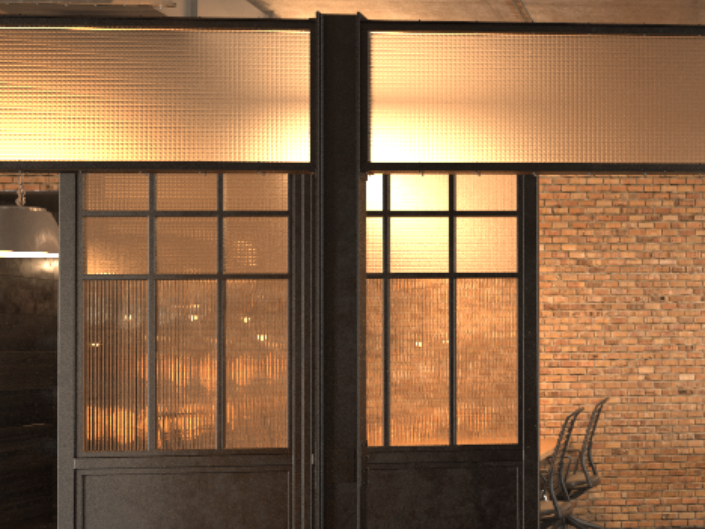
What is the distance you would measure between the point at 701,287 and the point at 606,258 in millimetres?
775

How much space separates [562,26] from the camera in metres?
5.24

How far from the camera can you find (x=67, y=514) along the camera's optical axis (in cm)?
678

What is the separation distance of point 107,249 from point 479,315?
175 centimetres

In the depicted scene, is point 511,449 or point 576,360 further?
point 576,360

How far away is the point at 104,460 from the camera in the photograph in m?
6.75

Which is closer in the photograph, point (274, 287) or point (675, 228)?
point (274, 287)

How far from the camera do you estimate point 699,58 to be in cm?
511

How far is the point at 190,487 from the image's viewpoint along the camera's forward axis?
6663 millimetres

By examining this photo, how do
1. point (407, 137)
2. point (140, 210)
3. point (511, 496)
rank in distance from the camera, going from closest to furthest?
point (407, 137) < point (511, 496) < point (140, 210)

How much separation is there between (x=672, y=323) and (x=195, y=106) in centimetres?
512

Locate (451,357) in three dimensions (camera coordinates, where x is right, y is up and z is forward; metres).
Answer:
(0.45, -0.45, 6.36)

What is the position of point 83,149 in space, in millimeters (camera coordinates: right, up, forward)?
(-975, 442, 5749)

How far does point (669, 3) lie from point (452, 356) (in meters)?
2.02

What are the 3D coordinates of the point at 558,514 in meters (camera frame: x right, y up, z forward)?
(1.09, -1.41, 7.17)

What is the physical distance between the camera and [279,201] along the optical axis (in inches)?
262

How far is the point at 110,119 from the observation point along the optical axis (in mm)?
5730

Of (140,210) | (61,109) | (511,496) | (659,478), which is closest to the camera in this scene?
(61,109)

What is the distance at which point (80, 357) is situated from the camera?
269 inches

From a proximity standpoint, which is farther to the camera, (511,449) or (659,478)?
(659,478)

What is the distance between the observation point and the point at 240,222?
6690mm

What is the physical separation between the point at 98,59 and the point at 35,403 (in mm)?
6742

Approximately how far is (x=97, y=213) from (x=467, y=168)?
7.22 ft
